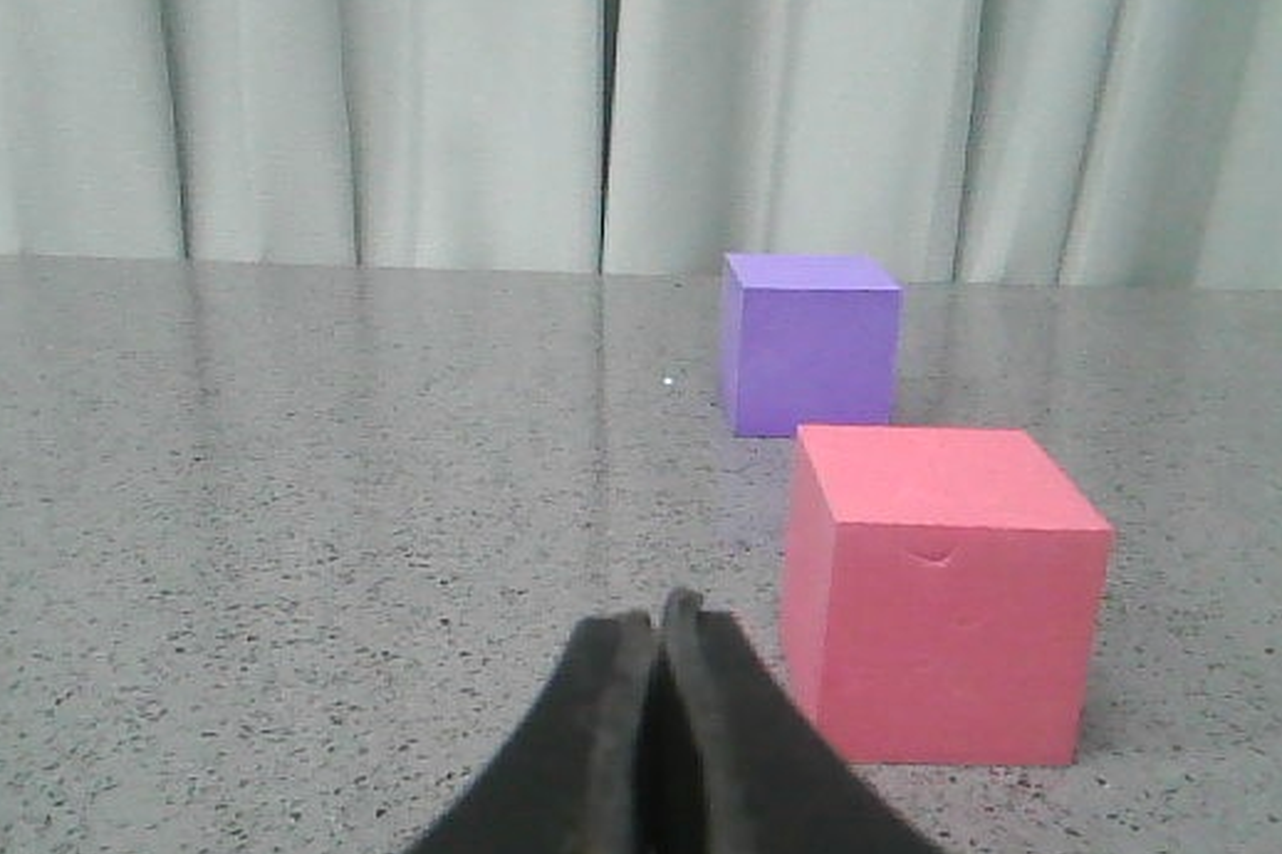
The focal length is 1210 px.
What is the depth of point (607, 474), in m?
0.431
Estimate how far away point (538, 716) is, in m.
0.097
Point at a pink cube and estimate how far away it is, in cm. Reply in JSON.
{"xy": [944, 565], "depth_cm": 25.8}
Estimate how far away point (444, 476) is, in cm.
42.3
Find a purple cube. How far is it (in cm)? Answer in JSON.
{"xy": [808, 320], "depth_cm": 45.5}
